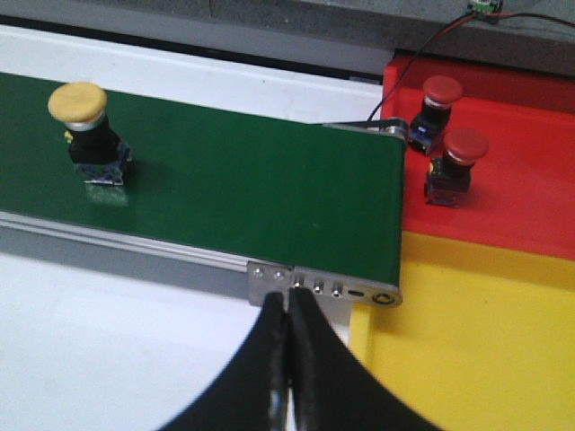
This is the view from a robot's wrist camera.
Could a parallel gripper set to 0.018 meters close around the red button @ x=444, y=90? Nope.
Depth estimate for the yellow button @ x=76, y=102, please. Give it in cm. It's roughly 30.5 centimeters from the lens.
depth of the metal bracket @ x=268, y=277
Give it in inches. Maybe 13.0 inches.
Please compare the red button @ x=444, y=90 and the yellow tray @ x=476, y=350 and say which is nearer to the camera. The yellow tray sits closer.
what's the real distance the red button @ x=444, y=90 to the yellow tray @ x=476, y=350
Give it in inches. Looks like 9.5 inches.
